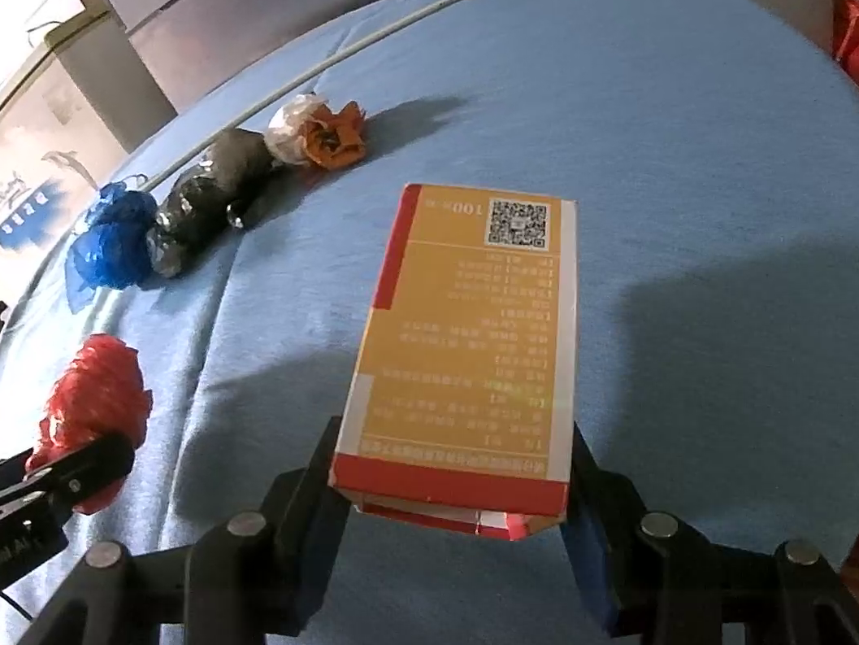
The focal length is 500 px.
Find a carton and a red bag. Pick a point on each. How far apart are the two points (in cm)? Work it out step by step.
Carton: pixel (478, 342), depth ≈ 10.6 cm
Red bag: pixel (101, 396), depth ≈ 17.6 cm
Gap across the image ≈ 15.9 cm
Depth gap = 17.6 - 10.6 = 7.0 cm
Distance = √(gap across the image² + depth gap²) = √(15.9² + 7.0²) = 17.4 cm
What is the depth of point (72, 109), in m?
0.871
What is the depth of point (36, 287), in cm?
48.3
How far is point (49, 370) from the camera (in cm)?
33.1
